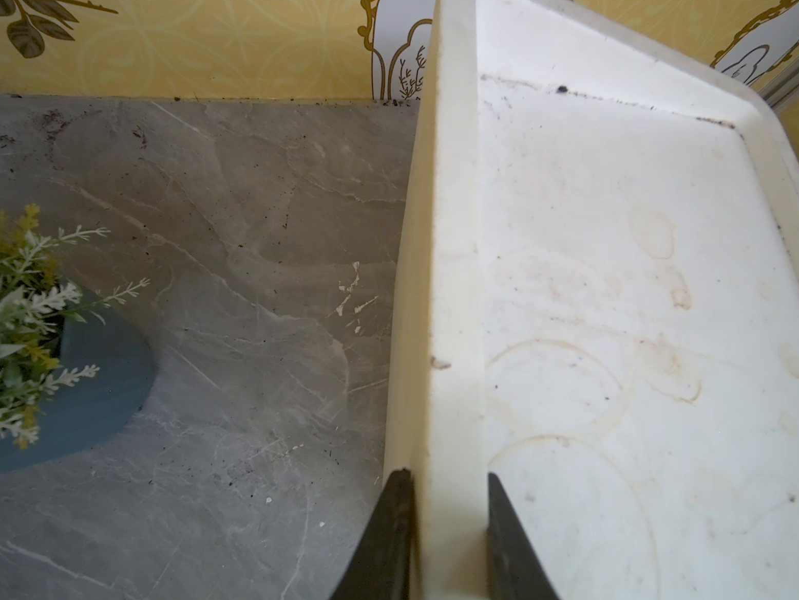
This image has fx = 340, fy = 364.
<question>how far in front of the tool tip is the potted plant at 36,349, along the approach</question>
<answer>3.3 in.</answer>
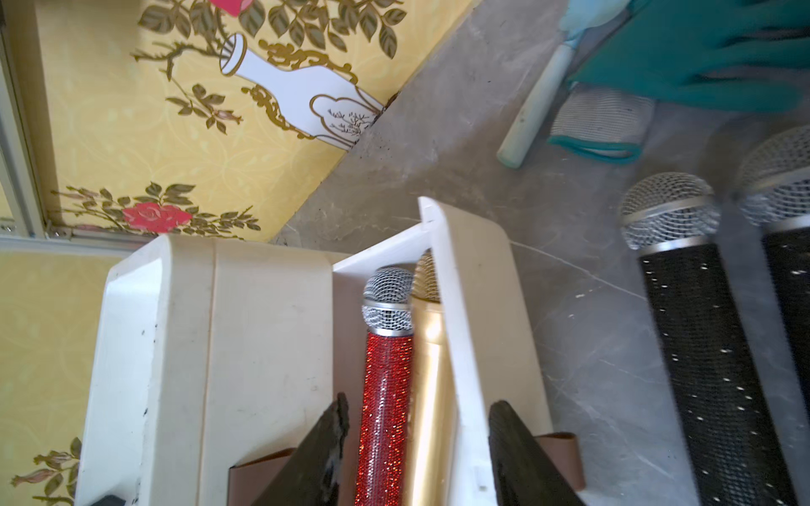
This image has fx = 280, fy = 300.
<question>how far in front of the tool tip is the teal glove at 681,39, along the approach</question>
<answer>6.7 in.</answer>
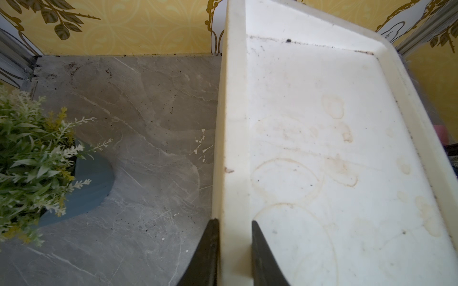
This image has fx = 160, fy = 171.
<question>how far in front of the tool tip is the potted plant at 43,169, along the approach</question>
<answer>2.9 in.</answer>
